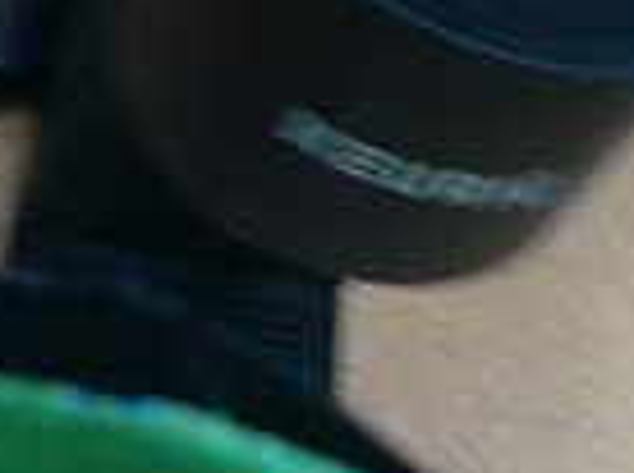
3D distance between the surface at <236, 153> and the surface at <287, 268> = 0.216 m
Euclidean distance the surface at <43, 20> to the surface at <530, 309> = 0.223 m
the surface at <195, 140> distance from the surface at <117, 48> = 0.035 m
